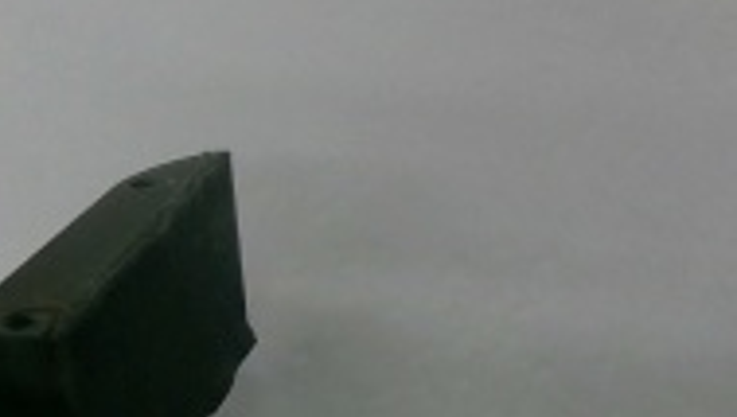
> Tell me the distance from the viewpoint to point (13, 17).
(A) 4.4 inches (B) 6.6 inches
(B)
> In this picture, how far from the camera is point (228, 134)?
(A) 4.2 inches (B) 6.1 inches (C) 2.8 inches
(B)
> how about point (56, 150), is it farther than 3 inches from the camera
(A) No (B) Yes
(B)
